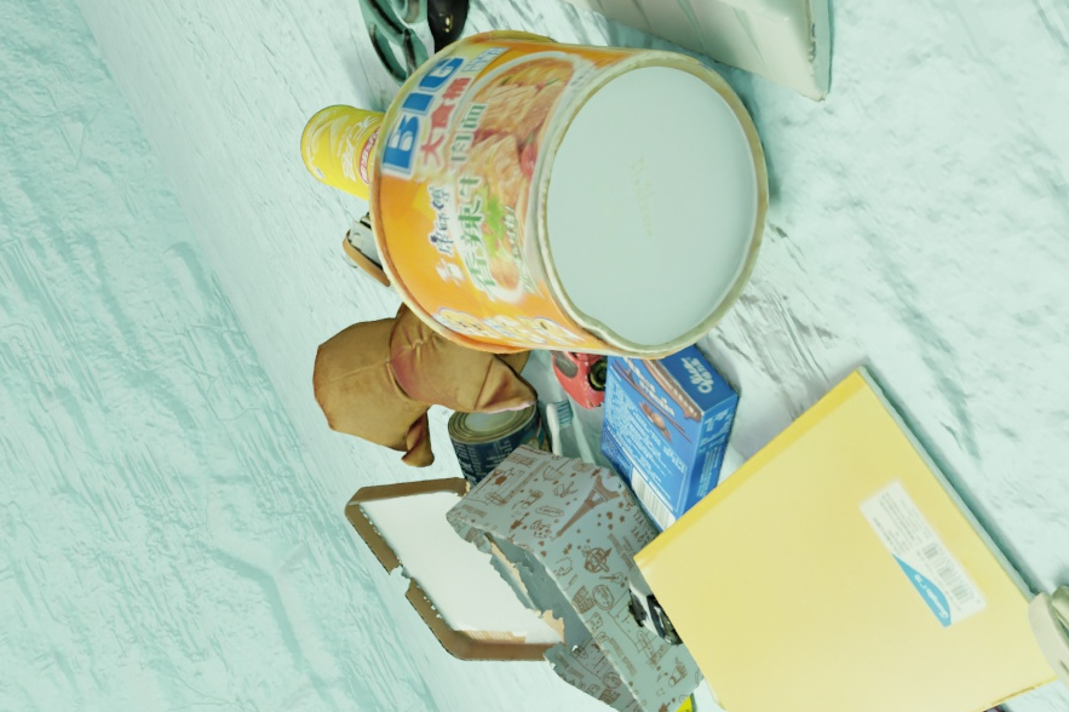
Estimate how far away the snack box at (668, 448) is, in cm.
65.3
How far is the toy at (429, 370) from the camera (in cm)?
82.3
